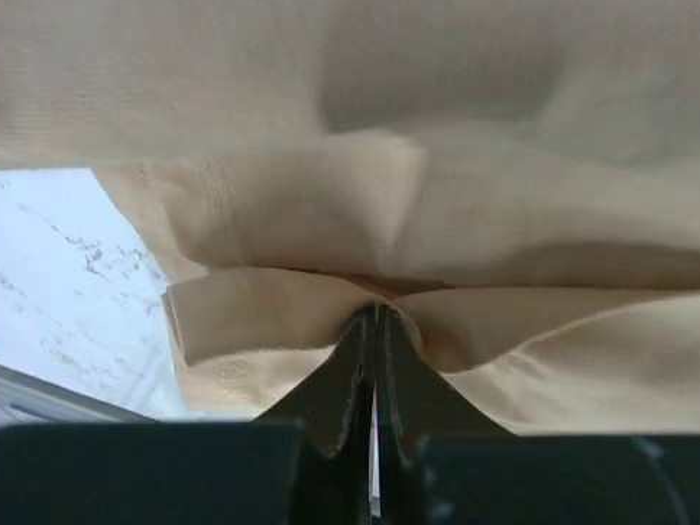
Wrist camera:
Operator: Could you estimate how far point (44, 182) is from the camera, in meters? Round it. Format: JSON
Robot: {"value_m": 0.19}
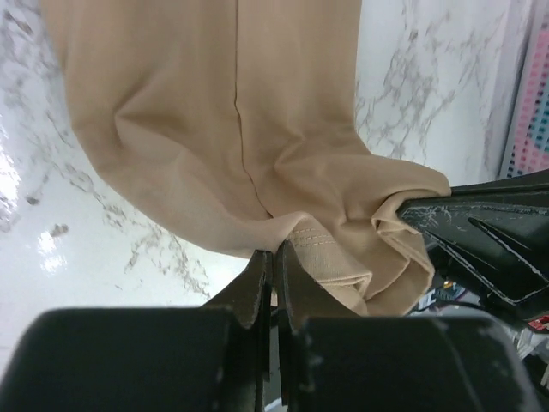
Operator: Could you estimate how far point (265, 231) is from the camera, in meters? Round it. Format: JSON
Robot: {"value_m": 0.14}
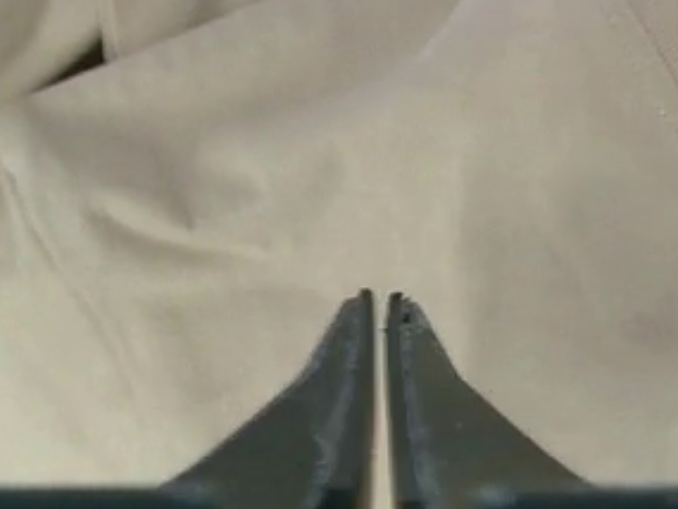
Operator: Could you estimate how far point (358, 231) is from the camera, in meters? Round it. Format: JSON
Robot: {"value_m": 0.19}
